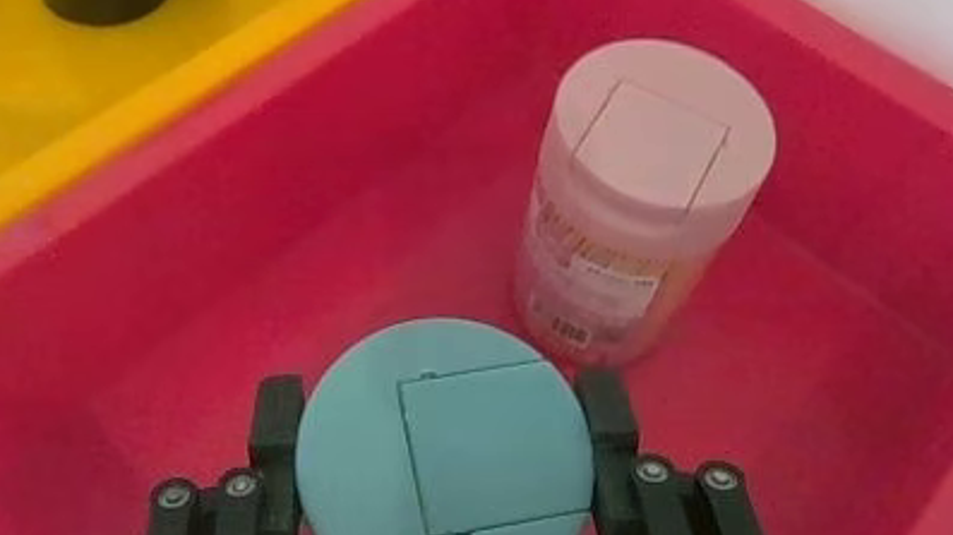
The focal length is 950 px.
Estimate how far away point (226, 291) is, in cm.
26.4
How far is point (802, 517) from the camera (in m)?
0.234
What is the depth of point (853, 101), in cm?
24.7
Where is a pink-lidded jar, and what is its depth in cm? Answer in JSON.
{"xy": [656, 152], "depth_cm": 20.4}
